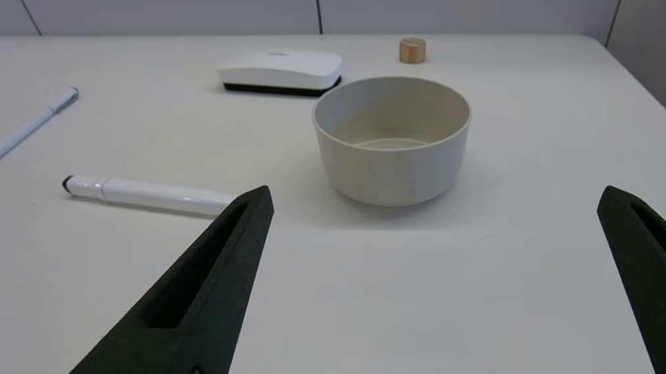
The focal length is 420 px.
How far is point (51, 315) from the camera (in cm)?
21.4
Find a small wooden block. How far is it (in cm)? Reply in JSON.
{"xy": [412, 46], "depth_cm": 48.1}
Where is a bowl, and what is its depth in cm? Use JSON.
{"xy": [392, 119], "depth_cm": 33.8}
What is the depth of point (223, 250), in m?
0.10
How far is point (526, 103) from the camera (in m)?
0.40
